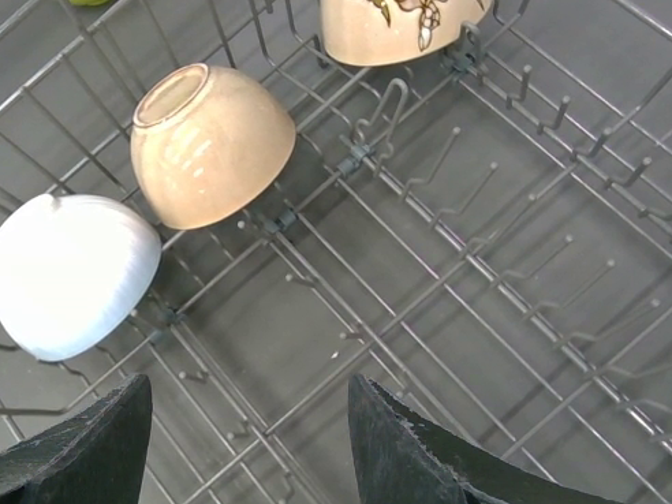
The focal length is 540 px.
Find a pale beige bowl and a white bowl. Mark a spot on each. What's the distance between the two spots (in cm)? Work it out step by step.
Pale beige bowl: pixel (212, 134), depth ≈ 31.8 cm
White bowl: pixel (75, 257), depth ≈ 31.3 cm
Difference in the image plane ≈ 10.8 cm
Depth difference = 31.8 - 31.3 = 0.5 cm
Straight-line distance = sqrt(difference in the image plane^2 + depth difference^2) = sqrt(10.8^2 + 0.5^2) = 10.8 cm
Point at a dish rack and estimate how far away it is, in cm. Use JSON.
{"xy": [473, 239], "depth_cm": 38.8}
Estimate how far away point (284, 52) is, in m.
0.46
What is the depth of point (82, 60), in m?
0.50
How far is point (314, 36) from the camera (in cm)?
45.2
